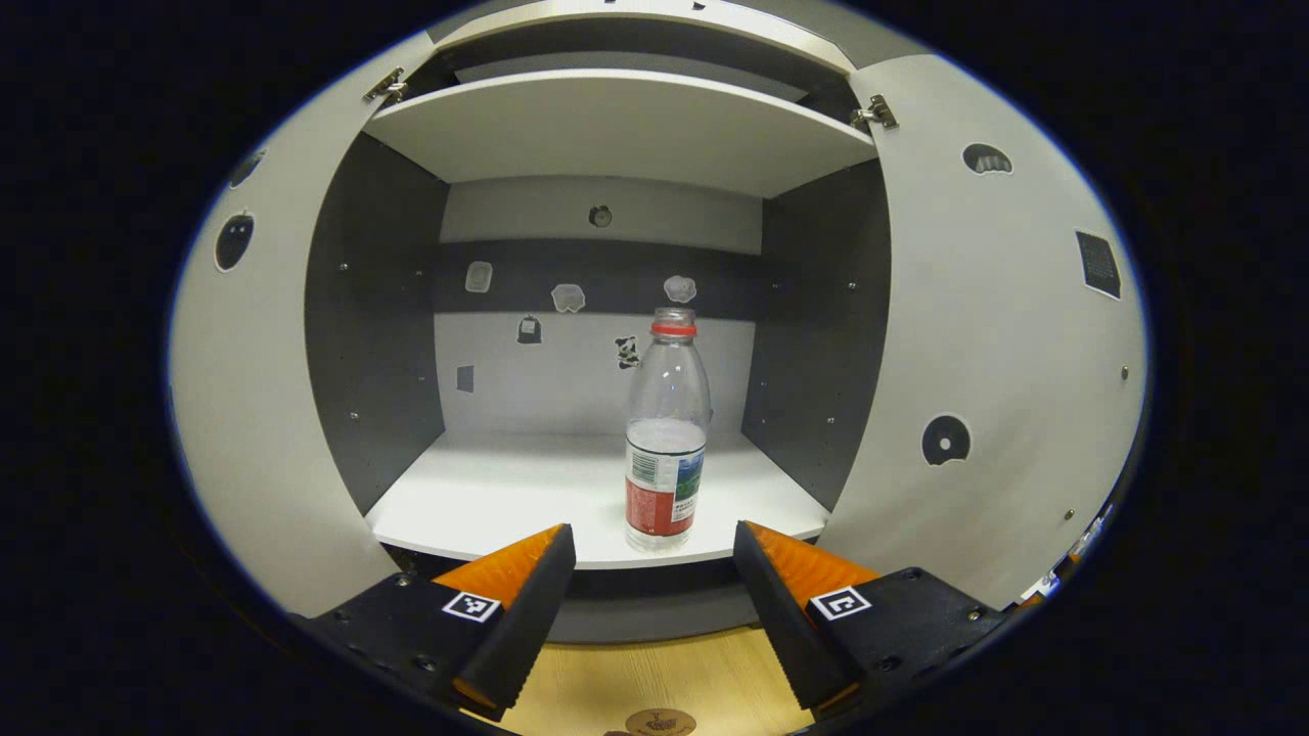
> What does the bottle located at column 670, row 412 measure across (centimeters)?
About 5.4 centimeters
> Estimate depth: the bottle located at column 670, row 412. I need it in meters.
About 0.210 meters
